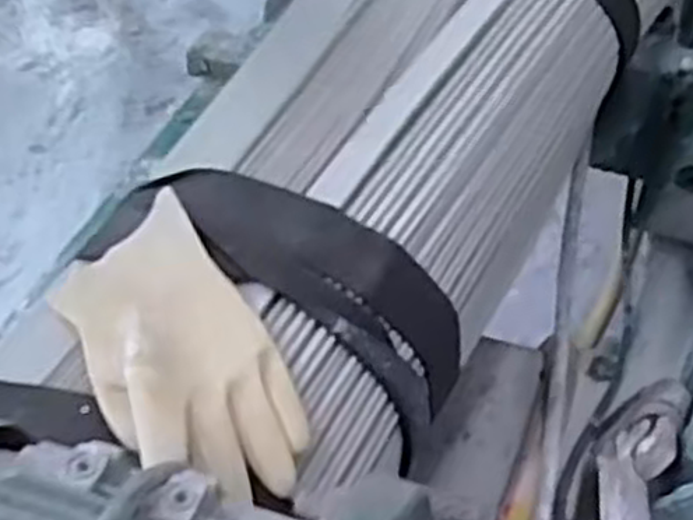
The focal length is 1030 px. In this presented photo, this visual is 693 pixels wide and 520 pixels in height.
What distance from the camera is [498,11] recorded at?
0.781 m

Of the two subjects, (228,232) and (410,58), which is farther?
(410,58)

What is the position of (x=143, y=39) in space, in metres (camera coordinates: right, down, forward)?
(-0.369, -0.400, 1.884)

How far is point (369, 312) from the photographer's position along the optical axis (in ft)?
2.125

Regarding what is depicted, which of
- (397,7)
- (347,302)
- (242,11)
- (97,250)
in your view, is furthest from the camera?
(242,11)

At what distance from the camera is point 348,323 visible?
0.637 meters

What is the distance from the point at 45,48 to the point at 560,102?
1.203m

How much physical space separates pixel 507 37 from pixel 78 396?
1.350ft

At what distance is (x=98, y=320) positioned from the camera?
0.633 metres

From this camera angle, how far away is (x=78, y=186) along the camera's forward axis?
155.2 cm

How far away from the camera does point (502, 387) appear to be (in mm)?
979

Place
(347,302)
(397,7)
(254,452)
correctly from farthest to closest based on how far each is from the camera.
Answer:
(397,7), (347,302), (254,452)

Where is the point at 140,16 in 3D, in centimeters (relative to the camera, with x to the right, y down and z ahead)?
(-38.1, -45.2, 192.2)

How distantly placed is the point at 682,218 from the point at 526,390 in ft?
0.765

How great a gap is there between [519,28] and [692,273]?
37.3 centimetres

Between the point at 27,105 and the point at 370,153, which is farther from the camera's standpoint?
the point at 27,105

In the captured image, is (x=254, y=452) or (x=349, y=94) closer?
(x=254, y=452)

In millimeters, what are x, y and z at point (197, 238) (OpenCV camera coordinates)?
(-96, -14, 667)

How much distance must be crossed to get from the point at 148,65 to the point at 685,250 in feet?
3.459

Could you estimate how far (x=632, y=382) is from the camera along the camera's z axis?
37.61 inches

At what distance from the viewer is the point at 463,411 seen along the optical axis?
0.949 meters

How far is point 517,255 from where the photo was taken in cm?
78.2

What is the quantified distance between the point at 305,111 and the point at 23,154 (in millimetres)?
986
